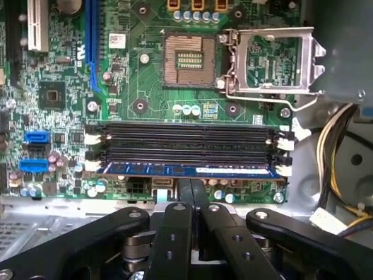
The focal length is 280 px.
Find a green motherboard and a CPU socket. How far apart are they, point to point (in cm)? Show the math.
Green motherboard: at (140, 92), depth ≈ 22.6 cm
CPU socket: at (187, 59), depth ≈ 22.2 cm
Gap in the image plane ≈ 4.6 cm
Depth gap = 22.6 - 22.2 = 0.4 cm
Straight-line distance = sqrt(gap in the image plane^2 + depth gap^2) = sqrt(4.6^2 + 0.4^2) = 4.6 cm
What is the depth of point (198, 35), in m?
0.22
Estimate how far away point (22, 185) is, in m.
0.23
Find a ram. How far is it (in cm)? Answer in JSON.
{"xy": [187, 171], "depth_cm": 21.2}
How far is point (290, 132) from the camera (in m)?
0.21
